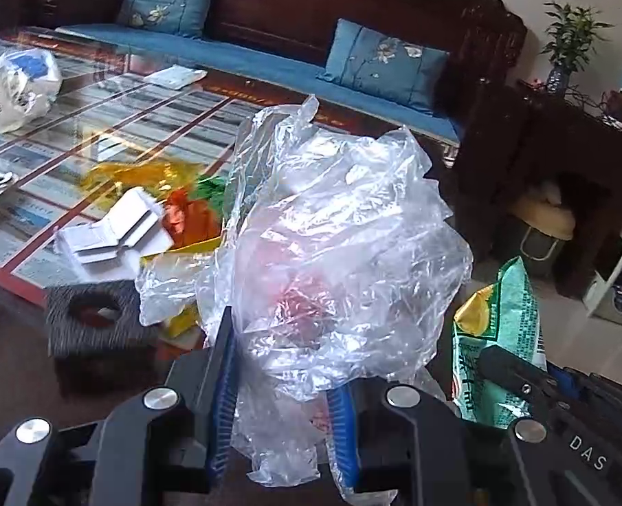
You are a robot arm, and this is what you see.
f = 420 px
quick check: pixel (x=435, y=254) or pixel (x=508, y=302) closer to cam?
Pixel (x=435, y=254)
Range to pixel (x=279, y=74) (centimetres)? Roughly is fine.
148 centimeters
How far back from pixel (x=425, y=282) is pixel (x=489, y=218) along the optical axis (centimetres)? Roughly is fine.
137 centimeters
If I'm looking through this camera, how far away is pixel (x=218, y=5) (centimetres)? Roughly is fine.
177 centimeters
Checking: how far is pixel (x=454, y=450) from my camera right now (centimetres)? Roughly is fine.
7 centimeters
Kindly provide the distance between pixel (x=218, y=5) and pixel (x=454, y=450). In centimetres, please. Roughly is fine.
216 centimeters
